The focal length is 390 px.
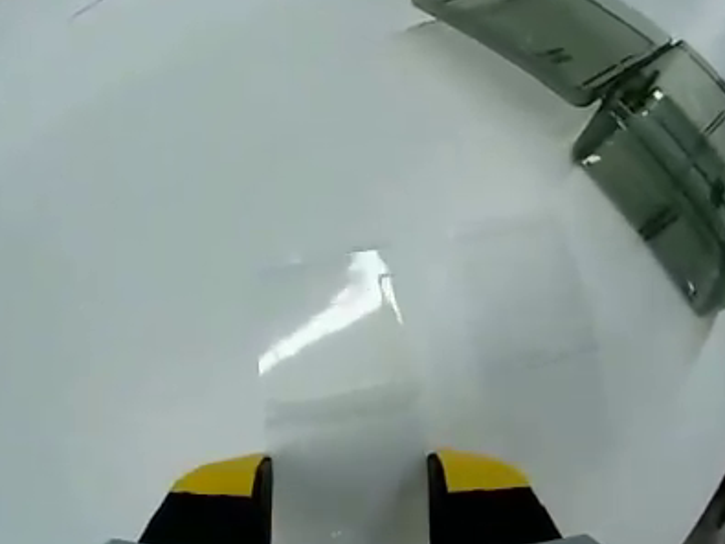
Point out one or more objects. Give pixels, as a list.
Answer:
- clear dividers (338,317)

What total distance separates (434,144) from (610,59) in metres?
0.127

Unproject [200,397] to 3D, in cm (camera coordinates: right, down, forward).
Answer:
(-5.7, 4.4, 12.2)

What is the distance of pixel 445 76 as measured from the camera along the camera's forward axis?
18.1 cm

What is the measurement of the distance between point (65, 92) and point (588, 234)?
0.314 metres

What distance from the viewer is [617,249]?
15.0cm

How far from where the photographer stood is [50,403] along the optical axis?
4.55 inches

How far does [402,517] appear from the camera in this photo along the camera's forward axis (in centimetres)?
11.1

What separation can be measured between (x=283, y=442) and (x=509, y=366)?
0.275 ft

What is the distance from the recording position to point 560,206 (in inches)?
6.11

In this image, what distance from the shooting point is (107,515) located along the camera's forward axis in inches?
4.03

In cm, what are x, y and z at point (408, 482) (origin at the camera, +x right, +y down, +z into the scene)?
(1.6, 7.0, 11.6)

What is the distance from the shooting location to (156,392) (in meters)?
0.122

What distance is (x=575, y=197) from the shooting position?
15.8 centimetres

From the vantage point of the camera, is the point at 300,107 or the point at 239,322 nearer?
the point at 239,322

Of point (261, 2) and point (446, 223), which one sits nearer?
point (446, 223)

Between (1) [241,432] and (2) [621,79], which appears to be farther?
(2) [621,79]

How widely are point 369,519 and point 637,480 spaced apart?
4.49 inches
